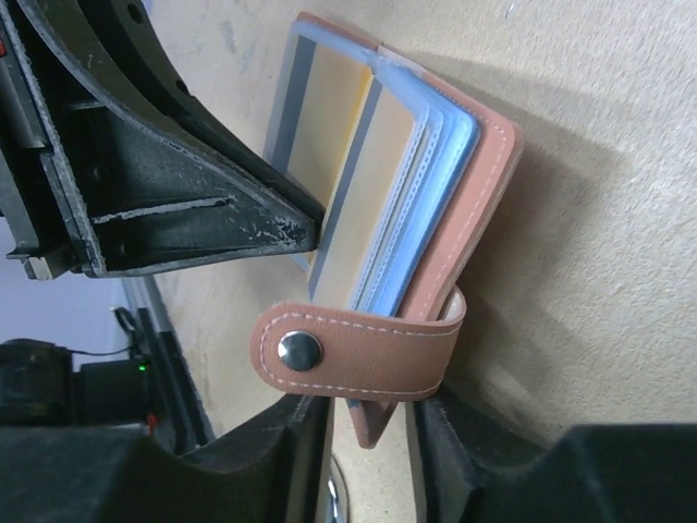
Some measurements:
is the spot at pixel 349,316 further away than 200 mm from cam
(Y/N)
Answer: N.
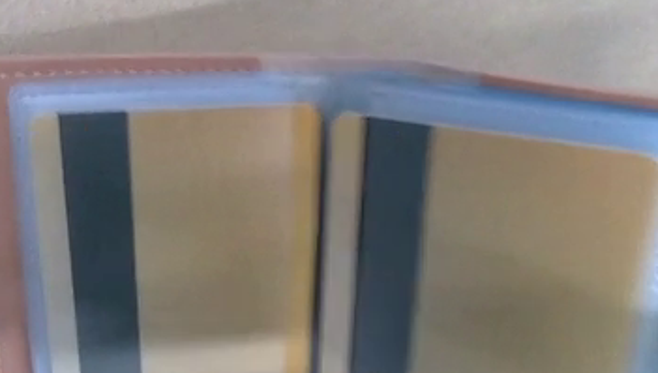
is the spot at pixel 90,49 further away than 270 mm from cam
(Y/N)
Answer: N.
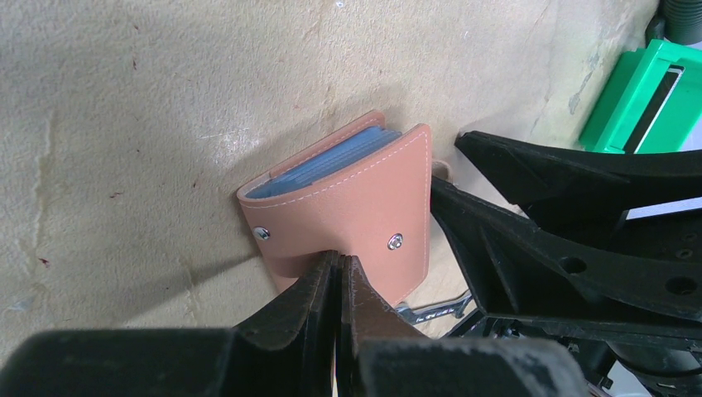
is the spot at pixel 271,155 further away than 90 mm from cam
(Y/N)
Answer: Y.
